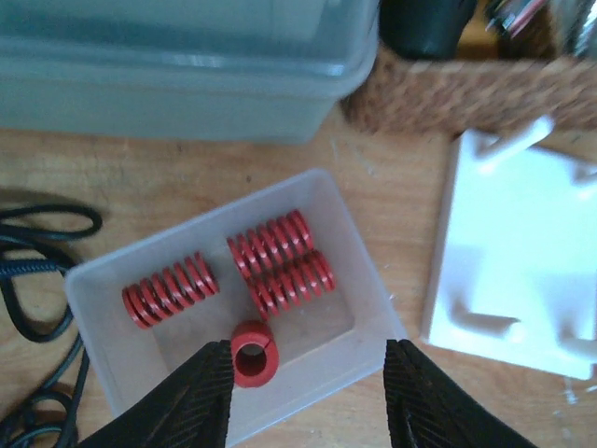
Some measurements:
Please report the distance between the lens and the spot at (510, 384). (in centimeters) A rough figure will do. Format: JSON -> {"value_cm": 26}
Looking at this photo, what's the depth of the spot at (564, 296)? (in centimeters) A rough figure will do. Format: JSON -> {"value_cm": 26}
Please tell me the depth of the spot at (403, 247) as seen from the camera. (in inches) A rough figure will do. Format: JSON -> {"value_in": 11}
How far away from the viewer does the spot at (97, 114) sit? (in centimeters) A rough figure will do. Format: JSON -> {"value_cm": 21}
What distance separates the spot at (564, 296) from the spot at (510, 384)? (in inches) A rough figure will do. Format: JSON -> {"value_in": 3}
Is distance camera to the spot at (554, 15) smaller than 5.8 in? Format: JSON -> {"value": false}
